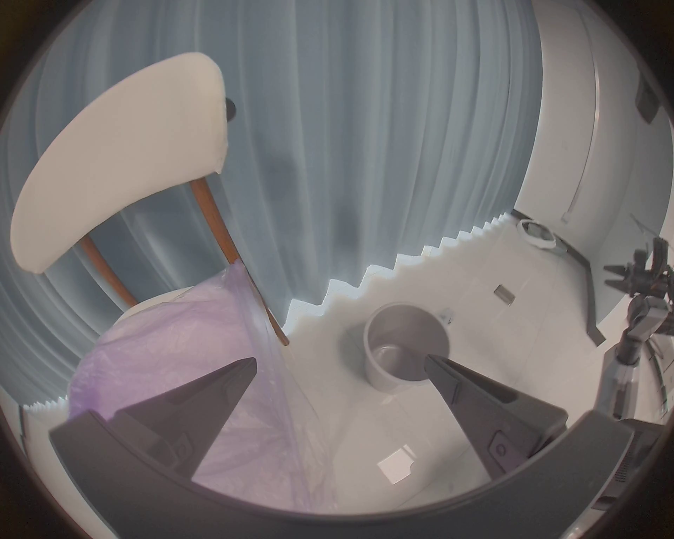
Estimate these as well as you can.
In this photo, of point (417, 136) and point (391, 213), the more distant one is point (391, 213).
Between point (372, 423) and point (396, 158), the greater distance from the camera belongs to point (396, 158).
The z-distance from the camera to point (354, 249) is 674 mm.
